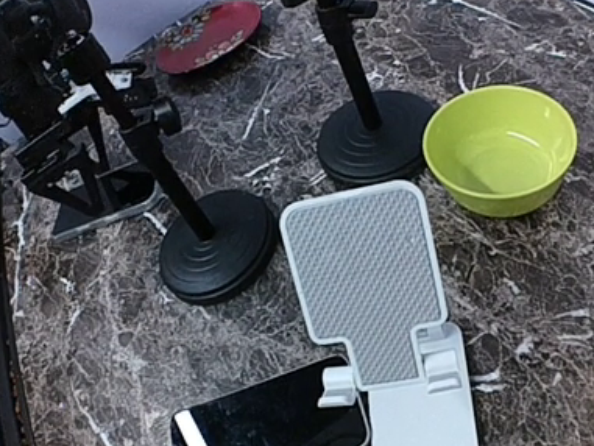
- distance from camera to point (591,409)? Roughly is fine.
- Close to 28 centimetres.
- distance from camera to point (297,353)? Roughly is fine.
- Close to 38 centimetres.
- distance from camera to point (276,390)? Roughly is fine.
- Close to 36 centimetres.
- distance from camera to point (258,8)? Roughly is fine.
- Close to 68 centimetres.
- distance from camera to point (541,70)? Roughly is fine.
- Close to 46 centimetres.
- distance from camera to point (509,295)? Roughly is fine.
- Close to 34 centimetres.
